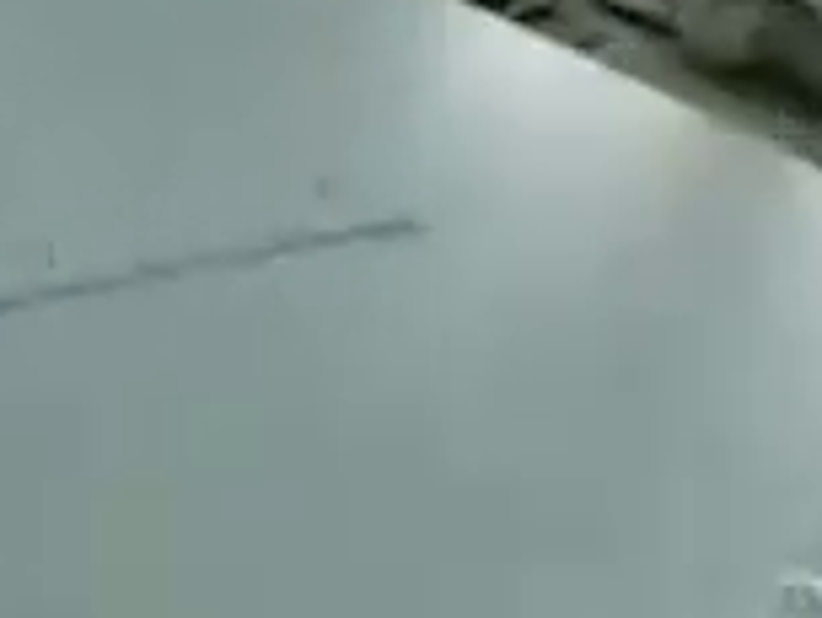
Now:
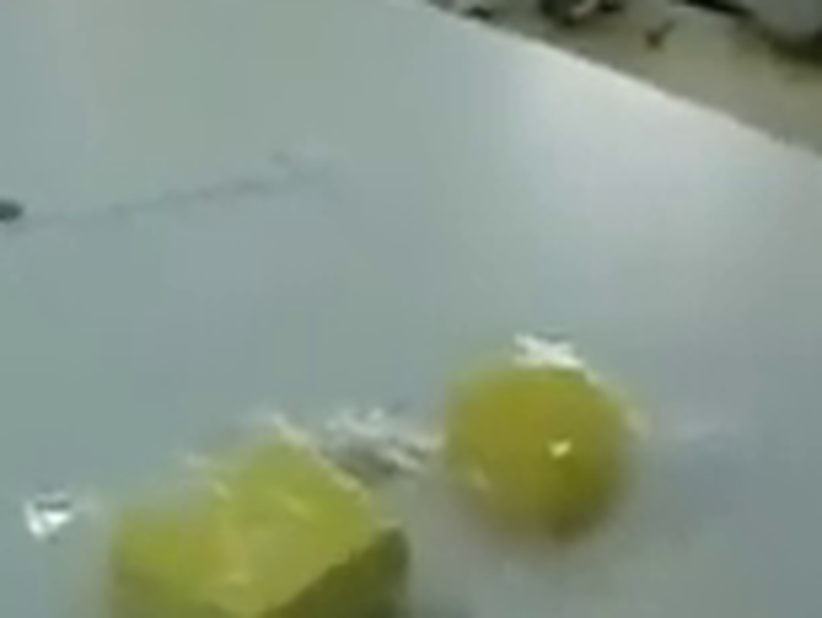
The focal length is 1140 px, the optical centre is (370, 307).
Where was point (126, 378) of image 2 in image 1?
out of view
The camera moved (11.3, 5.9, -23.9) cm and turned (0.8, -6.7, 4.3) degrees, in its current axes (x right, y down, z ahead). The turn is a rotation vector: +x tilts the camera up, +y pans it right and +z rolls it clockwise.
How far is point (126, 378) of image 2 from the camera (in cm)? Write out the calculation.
Match in image 1: out of view, so can't triangulate
Estimated depth ≈ 53.0 cm
